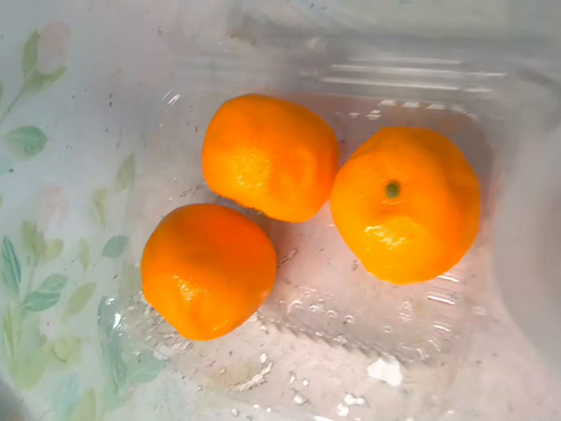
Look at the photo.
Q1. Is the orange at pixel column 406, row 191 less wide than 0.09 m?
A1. yep

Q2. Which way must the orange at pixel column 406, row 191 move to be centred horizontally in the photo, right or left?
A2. left

